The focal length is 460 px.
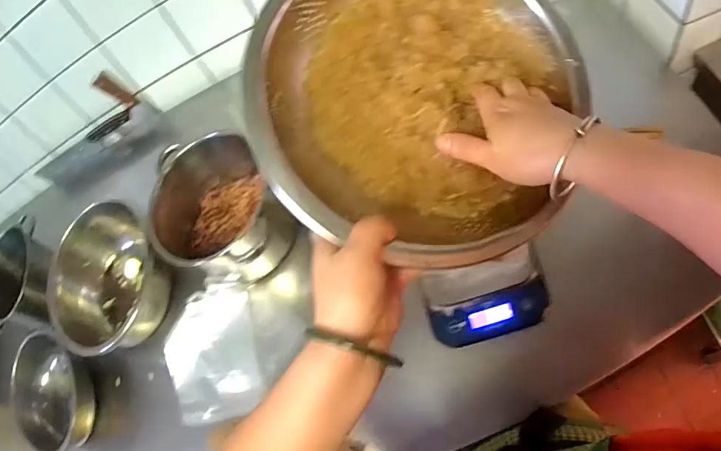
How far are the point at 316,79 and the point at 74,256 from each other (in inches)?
27.19

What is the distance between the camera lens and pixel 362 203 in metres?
0.386

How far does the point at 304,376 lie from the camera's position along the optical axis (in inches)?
11.10

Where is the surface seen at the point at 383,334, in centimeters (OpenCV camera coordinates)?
(1.3, 7.2, 29.3)

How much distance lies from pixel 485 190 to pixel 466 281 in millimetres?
219

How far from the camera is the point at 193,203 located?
73.6 cm

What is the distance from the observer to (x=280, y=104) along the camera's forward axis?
1.186ft

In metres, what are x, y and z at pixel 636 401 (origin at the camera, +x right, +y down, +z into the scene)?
(0.834, 0.597, 1.171)

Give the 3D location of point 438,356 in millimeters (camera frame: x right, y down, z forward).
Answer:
(96, 172, 569)

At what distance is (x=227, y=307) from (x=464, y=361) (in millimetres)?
349

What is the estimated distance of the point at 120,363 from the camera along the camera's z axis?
2.331 feet

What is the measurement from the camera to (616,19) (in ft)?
2.292

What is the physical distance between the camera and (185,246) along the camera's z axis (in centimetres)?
72.1

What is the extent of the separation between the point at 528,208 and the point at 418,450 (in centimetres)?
39.6

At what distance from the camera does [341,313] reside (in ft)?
0.931

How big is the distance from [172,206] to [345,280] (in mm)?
501

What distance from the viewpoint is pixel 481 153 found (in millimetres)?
325

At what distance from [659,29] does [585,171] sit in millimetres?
592
